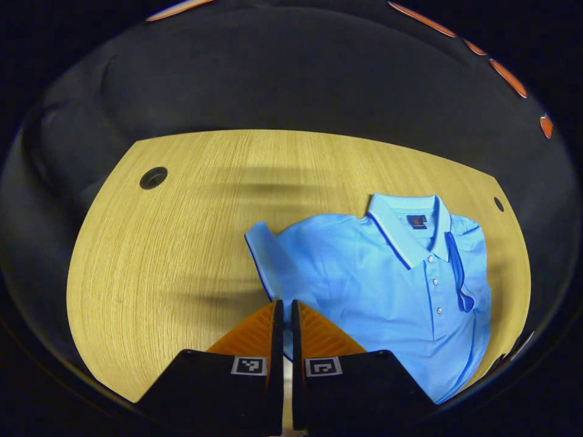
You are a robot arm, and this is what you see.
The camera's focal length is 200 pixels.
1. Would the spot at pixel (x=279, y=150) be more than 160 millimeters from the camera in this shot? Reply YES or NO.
YES
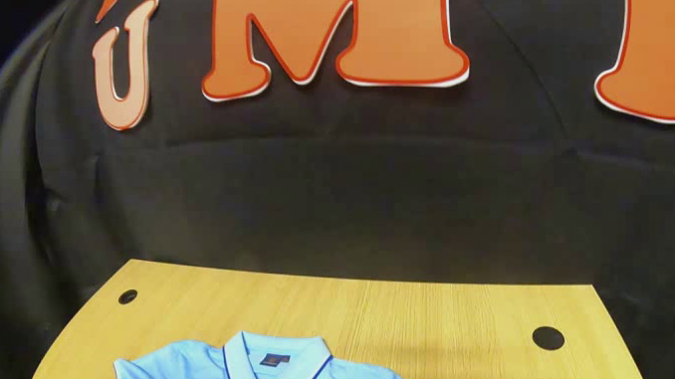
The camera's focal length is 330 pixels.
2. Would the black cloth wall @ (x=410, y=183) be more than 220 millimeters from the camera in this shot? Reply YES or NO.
YES
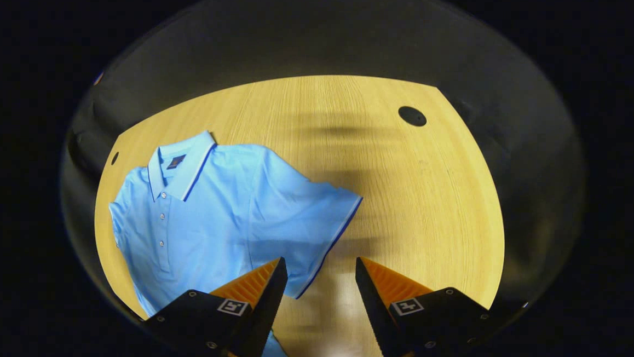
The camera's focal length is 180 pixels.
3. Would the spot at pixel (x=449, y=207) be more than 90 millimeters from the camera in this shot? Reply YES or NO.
YES
